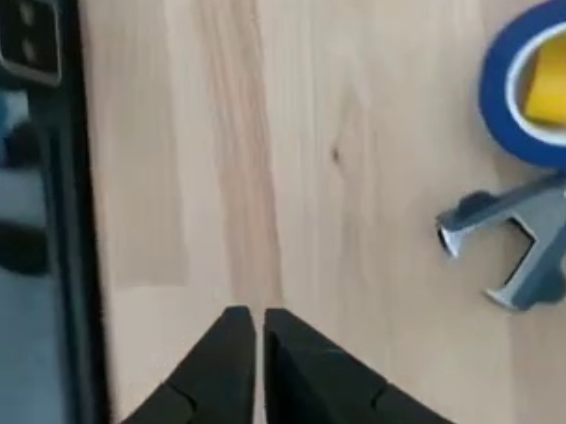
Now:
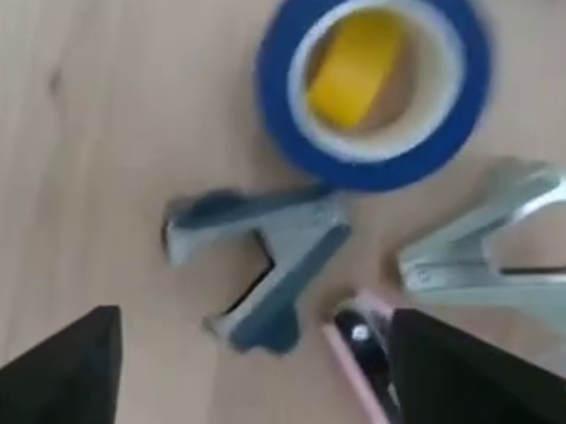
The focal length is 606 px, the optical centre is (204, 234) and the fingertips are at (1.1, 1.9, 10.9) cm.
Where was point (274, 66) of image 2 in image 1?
[493, 96]
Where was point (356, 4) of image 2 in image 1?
[547, 35]
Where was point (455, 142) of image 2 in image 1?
out of view
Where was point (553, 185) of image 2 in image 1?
out of view
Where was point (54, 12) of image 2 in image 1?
[324, 109]
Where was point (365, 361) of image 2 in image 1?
out of view
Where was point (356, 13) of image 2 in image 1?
[548, 41]
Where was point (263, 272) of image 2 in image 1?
[527, 248]
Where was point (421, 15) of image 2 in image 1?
out of view
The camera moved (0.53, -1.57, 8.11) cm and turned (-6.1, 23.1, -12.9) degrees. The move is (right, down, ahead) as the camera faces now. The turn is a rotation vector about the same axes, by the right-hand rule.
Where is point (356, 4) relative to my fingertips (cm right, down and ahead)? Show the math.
In image 1: (547, 35)
Lens distortion: small
Corrected for the turn = (547, 35) rotated by (6.1, -23.1, 12.9) degrees = (317, 42)
Shift in x = 317 - 356 = -39 px
Pixels from centre = 317 - 204 = 113 px
Depth = (focal length * move right - pixels from centre * move ahead) / shift = (606 * 0.53 - 113 * 8.11) / (-39) = (321.18 - 916.43) / (-39) = -595.25 / (-39) = 15.3 cm
Right of the camera = (x - centre x) * depth / focal length = (356 - 204) * 15.3 / 606 = 3.8 cm
Down from the camera = (y - centre y) * depth / focal length = (4 - 234) * 15.3 / 606 = -5.8 cm
Offset = (right, down, depth) - fingertips = (3.8, -5.8, 15.3) - (1.1, 1.9, 10.9) = (2.7, -7.7, 4.4) cm
Between the fingers? no
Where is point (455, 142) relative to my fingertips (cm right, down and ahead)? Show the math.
In image 1: out of view, so can't triangulate
Depth by eye ≈ 16.3 cm
Right of the camera = (x - centre x) * depth / focal length = (455 - 204) * 16.3 / 606 = 6.8 cm
Down from the camera = (y - centre y) * depth / focal length = (142 - 234) * 16.3 / 606 = -2.5 cm
Offset = (right, down, depth) - fingertips = (6.8, -2.5, 16.3) - (1.1, 1.9, 10.9) = (5.7, -4.4, 5.4) cm
Between the fingers? no
